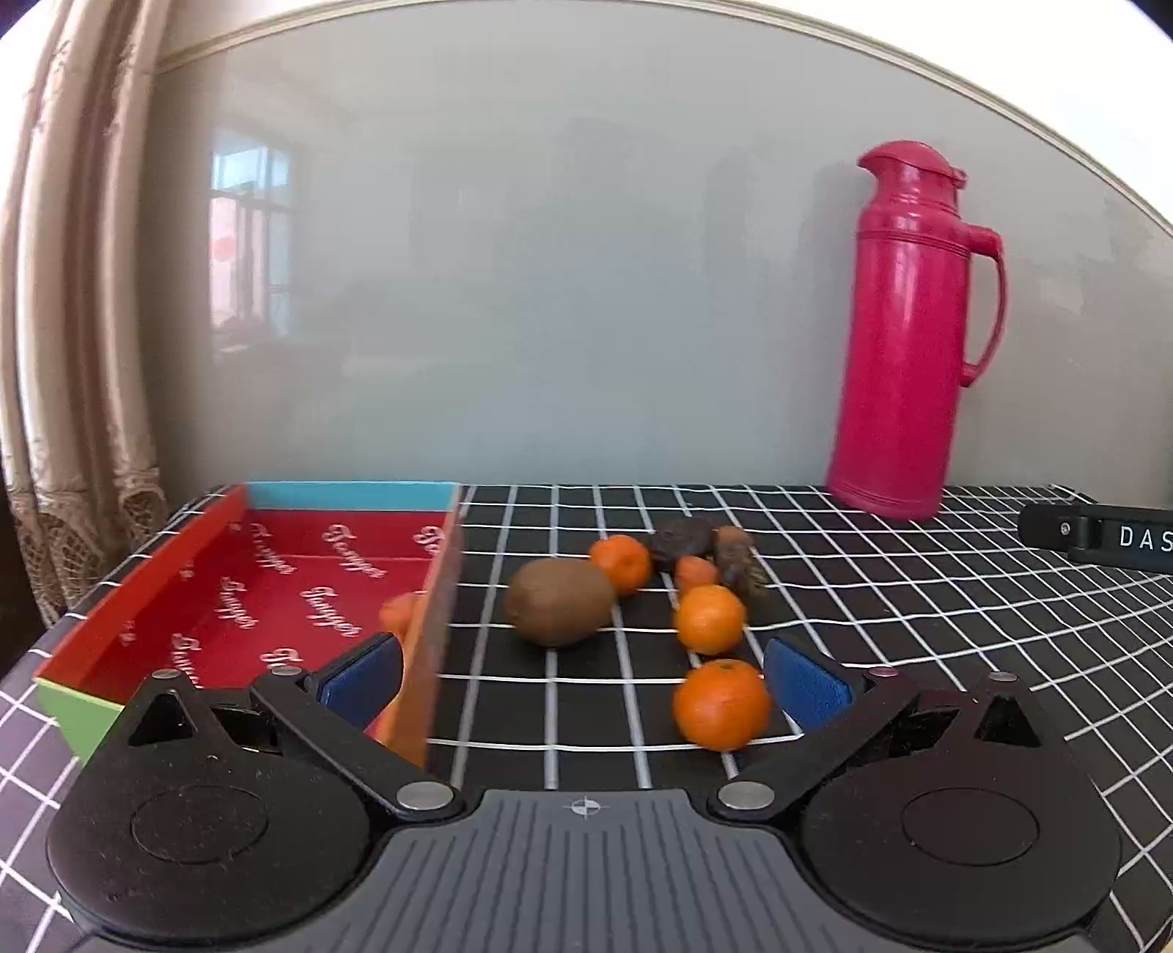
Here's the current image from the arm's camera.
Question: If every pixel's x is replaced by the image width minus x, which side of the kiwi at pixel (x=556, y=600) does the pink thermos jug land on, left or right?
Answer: left

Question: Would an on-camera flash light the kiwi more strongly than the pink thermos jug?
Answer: yes

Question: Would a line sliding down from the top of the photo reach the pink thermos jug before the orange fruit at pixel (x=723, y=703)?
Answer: yes

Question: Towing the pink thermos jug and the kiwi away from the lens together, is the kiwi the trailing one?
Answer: yes

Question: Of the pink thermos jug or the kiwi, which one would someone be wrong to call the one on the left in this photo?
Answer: the pink thermos jug

